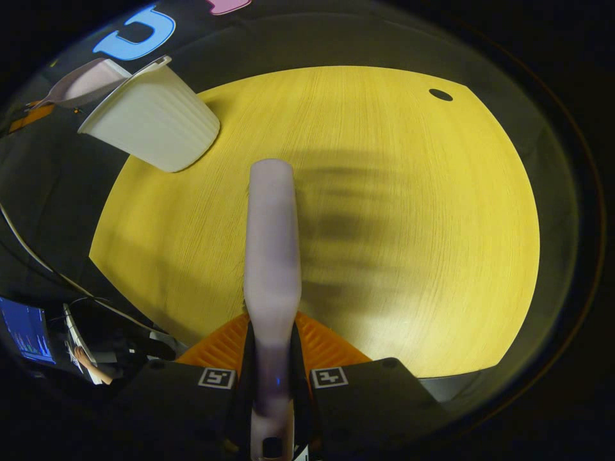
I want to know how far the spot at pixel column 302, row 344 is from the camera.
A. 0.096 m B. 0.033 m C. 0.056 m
A. 0.096 m
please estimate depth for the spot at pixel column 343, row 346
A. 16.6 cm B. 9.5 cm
B. 9.5 cm
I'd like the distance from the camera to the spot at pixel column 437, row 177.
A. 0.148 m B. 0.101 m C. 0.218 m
C. 0.218 m
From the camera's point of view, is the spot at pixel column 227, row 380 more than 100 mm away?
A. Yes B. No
B. No
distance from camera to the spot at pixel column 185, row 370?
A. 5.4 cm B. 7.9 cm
A. 5.4 cm
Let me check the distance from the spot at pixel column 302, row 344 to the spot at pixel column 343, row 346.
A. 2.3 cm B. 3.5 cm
A. 2.3 cm
